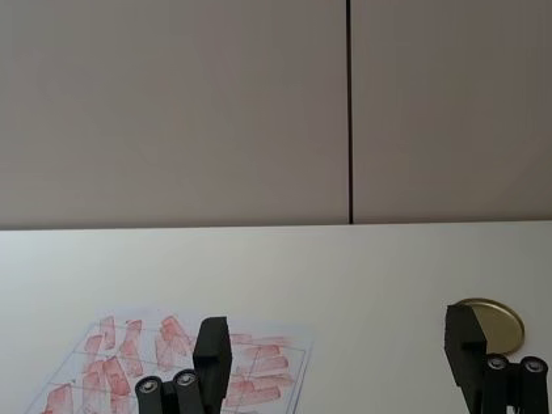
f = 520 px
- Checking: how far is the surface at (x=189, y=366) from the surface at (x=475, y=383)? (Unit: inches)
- Close to 12.4 in.
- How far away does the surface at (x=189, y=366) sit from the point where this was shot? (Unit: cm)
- Maybe 42.6 cm.
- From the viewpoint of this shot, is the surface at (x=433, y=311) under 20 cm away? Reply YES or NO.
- NO.
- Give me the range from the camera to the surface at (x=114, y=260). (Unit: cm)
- 54.8 cm.
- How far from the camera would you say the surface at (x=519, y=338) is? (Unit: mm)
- Estimated at 406 mm.
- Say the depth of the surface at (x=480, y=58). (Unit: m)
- Estimated at 0.451 m.
